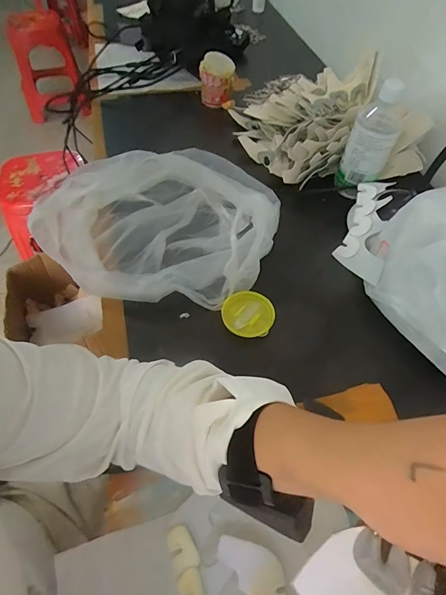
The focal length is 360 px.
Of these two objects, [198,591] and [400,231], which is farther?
[400,231]

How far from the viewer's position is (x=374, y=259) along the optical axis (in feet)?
1.675

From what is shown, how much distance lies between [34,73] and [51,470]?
2.393 meters

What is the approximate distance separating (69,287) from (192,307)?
76.2cm

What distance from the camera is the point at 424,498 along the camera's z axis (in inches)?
5.93

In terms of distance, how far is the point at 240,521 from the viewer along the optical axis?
0.335m

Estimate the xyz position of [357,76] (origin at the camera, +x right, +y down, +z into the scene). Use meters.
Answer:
(0.236, -0.389, 0.632)

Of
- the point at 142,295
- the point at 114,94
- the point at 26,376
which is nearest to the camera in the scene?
the point at 26,376

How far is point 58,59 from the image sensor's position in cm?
182.2

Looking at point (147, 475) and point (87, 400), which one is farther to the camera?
point (147, 475)

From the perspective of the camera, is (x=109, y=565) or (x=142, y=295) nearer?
(x=109, y=565)

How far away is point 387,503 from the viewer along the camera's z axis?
15.9cm

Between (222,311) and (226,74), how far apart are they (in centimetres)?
54.3

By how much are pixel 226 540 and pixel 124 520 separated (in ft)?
0.316

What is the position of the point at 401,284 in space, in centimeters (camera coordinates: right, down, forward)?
(21.8, -1.5, 43.7)

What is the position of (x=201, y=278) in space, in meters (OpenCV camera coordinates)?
(-0.028, -0.025, 0.479)

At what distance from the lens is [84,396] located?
11.31 inches

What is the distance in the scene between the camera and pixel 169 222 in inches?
20.83

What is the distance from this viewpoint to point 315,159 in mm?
594

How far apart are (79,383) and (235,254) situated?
0.822 ft

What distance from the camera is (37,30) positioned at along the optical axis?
1.666 metres

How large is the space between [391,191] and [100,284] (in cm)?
45.3

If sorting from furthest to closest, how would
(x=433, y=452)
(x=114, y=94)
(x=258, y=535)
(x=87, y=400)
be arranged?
(x=114, y=94)
(x=258, y=535)
(x=87, y=400)
(x=433, y=452)
